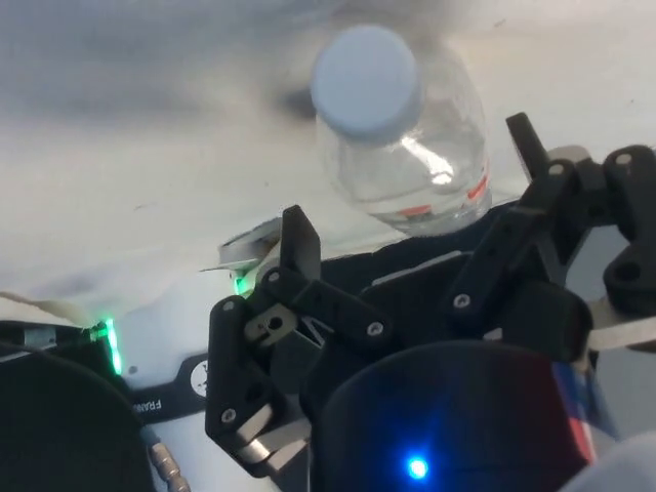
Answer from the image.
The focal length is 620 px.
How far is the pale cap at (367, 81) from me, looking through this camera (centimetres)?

17.7 centimetres.

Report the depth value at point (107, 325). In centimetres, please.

64.9 centimetres.

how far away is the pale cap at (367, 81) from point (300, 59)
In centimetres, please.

6.3 centimetres.

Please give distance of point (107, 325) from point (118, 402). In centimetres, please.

8.4 centimetres.

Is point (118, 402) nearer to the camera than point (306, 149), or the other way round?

Point (306, 149).

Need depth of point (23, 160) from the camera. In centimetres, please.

26.8 centimetres.

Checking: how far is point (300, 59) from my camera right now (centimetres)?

23.2 centimetres.

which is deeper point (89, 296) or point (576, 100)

Point (89, 296).

